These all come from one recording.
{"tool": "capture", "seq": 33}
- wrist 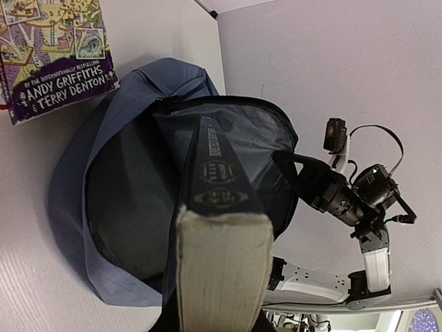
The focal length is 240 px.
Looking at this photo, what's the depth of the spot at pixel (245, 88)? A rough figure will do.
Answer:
It's 28in away.
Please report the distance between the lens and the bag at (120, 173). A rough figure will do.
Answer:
Somewhere near 12in.
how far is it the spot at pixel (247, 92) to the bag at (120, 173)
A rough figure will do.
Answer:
I get 21in.
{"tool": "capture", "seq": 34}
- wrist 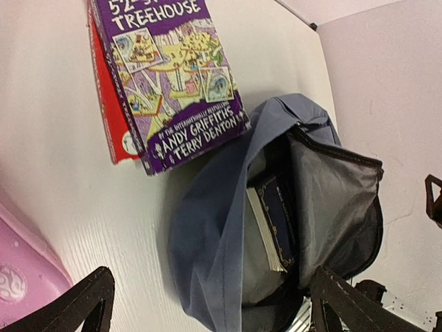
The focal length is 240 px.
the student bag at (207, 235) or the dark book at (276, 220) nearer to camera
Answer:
The student bag is nearer.
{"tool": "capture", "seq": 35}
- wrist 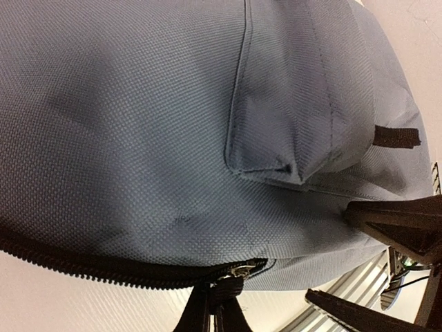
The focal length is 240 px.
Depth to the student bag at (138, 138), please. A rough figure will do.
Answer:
Roughly 4in from the viewpoint.
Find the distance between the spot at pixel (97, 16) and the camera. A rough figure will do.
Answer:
Estimated at 4in.
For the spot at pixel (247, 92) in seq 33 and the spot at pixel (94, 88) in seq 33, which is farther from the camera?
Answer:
The farther one is the spot at pixel (247, 92) in seq 33.
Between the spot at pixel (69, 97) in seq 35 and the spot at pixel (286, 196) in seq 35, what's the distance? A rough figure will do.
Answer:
Best guess: 4in.
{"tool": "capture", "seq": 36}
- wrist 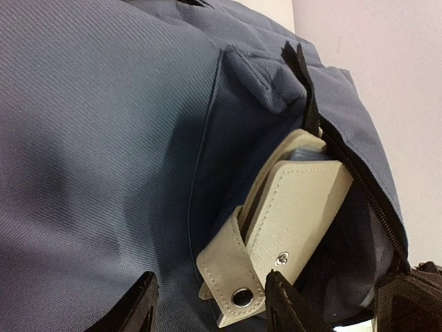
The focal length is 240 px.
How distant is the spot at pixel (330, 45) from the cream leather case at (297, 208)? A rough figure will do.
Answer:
Somewhere around 22in.
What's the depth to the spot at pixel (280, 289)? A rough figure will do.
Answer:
Roughly 3in from the viewpoint.
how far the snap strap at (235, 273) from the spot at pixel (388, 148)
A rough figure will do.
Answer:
approx 23in
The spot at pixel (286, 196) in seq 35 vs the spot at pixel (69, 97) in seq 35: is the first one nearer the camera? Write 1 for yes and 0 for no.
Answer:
0
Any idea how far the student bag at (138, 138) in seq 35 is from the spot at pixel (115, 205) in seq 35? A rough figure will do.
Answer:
Around 1in.
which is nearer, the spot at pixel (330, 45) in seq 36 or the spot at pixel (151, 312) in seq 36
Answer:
Pretty sure it's the spot at pixel (151, 312) in seq 36.
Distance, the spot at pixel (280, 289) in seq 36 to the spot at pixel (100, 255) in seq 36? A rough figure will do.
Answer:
Straight line: 3in.
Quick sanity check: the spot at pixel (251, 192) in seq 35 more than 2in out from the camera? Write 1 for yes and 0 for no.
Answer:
1
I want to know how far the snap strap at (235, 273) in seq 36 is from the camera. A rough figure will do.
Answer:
4in.
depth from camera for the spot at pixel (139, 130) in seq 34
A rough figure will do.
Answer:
Approximately 8in.
